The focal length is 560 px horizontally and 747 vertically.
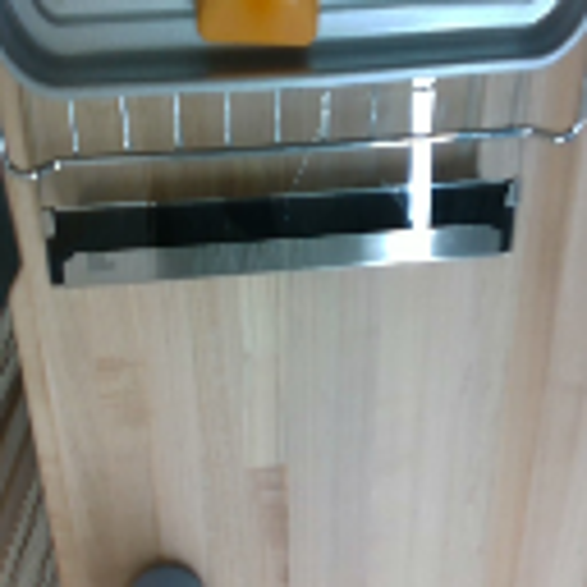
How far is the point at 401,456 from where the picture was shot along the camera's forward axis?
1.432 ft

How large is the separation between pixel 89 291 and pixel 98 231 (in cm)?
4.7

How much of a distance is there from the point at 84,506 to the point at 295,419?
6.44 inches

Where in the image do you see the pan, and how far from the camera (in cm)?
(437, 34), 26.2 cm

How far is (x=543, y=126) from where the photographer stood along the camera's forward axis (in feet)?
1.159

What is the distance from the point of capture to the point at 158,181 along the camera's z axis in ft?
1.087

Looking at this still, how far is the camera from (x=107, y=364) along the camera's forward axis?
382 millimetres

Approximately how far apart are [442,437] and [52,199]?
0.299m

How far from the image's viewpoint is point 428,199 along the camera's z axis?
0.345 m

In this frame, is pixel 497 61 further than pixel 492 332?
No

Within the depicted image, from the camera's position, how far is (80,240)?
32.7cm

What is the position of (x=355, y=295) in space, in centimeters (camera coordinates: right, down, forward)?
(4.1, 0.2, 38.1)

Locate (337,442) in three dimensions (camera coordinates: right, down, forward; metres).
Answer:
(0.032, 0.085, 0.425)

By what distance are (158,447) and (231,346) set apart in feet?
0.270

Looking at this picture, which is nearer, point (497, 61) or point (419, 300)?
point (497, 61)

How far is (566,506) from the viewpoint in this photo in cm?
46.7

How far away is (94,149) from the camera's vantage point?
32.7 cm
